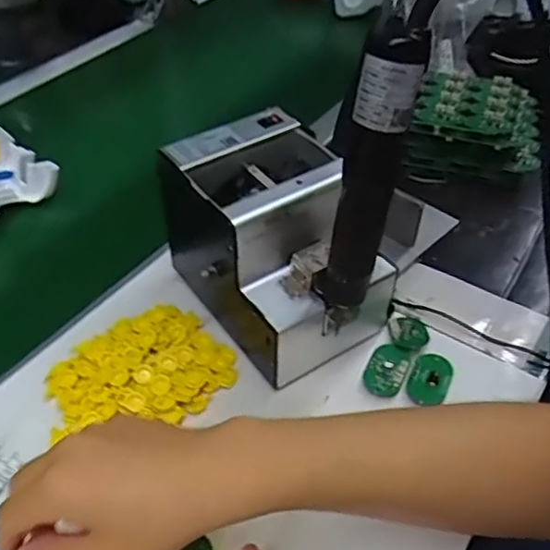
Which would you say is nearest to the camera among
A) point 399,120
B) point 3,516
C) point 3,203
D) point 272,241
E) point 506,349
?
point 3,516

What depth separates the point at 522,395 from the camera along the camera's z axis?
541 mm

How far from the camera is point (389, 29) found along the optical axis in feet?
1.163

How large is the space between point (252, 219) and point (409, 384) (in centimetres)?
19.5

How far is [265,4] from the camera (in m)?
1.131

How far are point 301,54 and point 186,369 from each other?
854mm

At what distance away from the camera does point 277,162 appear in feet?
1.841

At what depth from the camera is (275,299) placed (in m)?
0.482

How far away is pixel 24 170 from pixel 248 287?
0.364 meters

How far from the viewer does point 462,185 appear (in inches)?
28.12

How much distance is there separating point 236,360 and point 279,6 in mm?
805

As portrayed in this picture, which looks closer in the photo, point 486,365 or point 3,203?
point 486,365

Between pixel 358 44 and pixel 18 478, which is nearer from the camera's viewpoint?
pixel 18 478

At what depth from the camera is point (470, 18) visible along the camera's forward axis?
861 mm

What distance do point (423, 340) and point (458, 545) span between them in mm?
187

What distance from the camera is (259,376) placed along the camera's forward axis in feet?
1.711

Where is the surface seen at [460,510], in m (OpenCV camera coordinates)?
(0.114, 0.145, 0.371)

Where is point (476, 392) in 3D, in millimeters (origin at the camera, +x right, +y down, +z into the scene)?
(184, 108, 559)

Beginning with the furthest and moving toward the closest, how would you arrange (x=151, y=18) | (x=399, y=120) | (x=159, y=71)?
(x=159, y=71)
(x=151, y=18)
(x=399, y=120)

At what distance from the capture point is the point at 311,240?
1.688 ft

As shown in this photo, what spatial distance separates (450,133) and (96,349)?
452mm

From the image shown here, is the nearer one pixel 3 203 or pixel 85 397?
pixel 85 397

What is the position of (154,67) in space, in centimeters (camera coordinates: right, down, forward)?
(-21.8, -37.3, 112.1)
